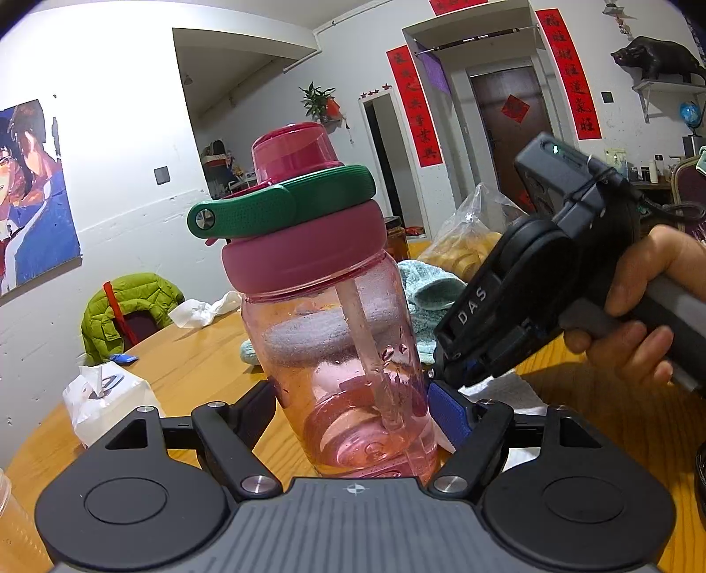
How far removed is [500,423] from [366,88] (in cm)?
337.3

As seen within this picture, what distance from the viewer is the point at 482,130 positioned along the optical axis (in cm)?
329.6

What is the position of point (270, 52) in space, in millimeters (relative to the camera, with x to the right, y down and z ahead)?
(-830, -2535, 2416)

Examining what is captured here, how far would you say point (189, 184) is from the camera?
5.590ft

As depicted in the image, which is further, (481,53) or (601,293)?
(481,53)

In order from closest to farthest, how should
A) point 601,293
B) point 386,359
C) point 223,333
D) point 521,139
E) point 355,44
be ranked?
point 386,359 → point 601,293 → point 223,333 → point 355,44 → point 521,139

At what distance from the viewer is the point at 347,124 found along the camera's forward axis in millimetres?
2915

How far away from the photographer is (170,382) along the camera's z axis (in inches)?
14.85

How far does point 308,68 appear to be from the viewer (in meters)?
2.770

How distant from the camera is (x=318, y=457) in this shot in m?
0.122

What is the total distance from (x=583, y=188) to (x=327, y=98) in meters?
3.411

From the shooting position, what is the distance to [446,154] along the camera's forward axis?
9.102 feet

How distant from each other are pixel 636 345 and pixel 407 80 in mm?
3196

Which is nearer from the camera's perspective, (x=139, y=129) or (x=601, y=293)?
(x=601, y=293)

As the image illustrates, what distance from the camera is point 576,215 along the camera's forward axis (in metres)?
0.121

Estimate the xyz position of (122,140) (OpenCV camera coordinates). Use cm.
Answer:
(-129.8, -94.3, 130.7)

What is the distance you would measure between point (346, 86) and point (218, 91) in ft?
5.731
